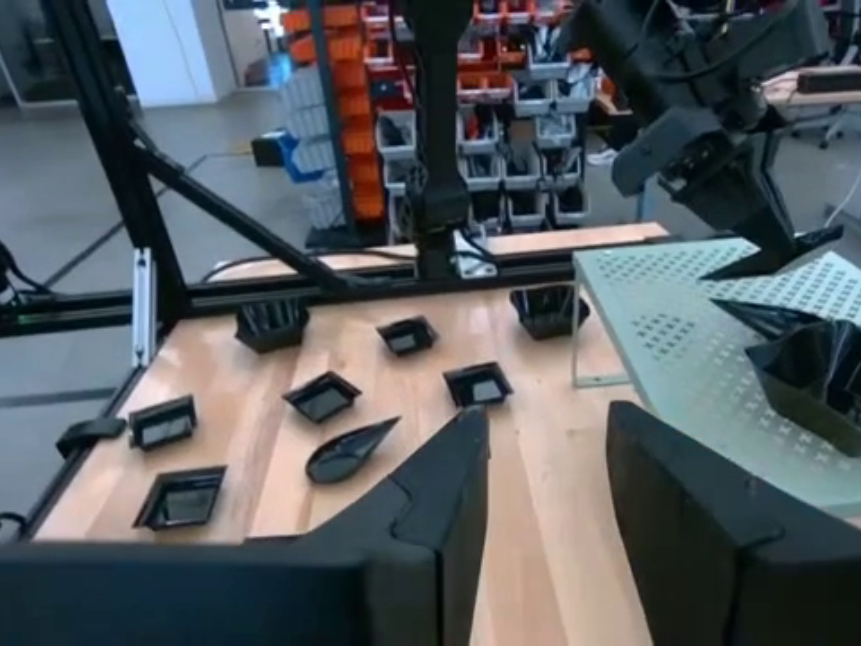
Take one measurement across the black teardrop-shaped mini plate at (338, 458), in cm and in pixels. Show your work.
Real size ≈ 7.7 cm
Opposite edges: (307, 474), (386, 435)
Size in the image = √((386 - 307)² + (474 - 435)²) = 88 px
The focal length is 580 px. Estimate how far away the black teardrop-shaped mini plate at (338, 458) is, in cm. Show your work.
Depth = focal length × real size / size in the image = 580 × 7.7 / 88 = 50.8 cm
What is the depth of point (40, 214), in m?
3.473
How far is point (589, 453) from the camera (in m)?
0.531
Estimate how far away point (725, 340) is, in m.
0.408
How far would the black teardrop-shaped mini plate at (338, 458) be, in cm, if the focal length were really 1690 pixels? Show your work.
Depth = focal length × real size / size in the image = 1690 × 7.7 / 88 = 147.9 cm
